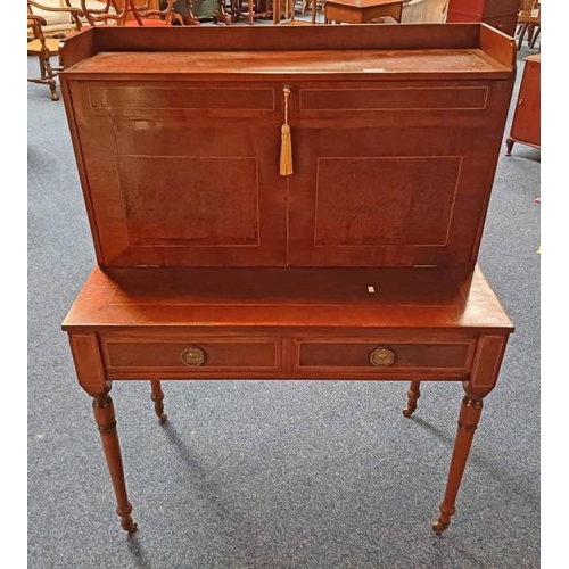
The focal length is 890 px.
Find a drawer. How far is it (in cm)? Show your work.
Location: (384, 354)
Edges: (297, 354), (472, 354)
Span in pixels = 472 - 297 = 175 px
Physical span: about 36.2 cm
Distance = focal length * physical span / span in pixels = 890 * 36.2 / 175 = 184.1 cm
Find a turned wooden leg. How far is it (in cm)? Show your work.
Location: (459, 456)
Edges: (439, 534), (475, 394)
Span in pixels = sqrt((475 - 439)^2 + (534 - 394)^2) = 145 px
Physical span: about 32.1 cm
Distance = focal length * physical span / span in pixels = 890 * 32.1 / 145 = 197.0 cm
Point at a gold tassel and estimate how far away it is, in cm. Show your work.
Location: (286, 141)
Edges: (286, 87), (286, 175)
Span in pixels = 175 - 87 = 88 px
Physical span: about 17.9 cm
Distance = focal length * physical span / span in pixels = 890 * 17.9 / 88 = 181.0 cm
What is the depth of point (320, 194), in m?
1.868
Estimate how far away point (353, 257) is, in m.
1.943
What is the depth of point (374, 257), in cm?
194.3
